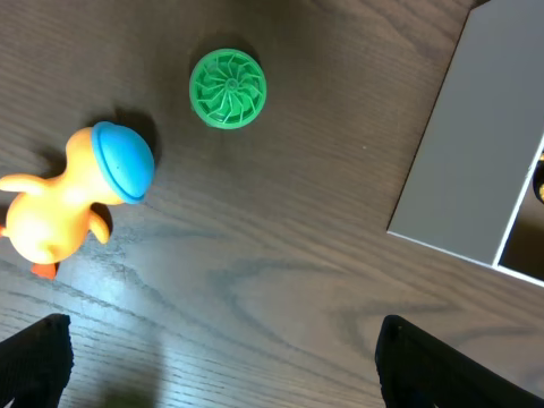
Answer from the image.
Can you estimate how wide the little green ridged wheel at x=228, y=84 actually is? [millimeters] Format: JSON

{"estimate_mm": 50}

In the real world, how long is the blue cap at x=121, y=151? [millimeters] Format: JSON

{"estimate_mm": 51}

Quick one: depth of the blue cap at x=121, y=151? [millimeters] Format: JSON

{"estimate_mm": 216}

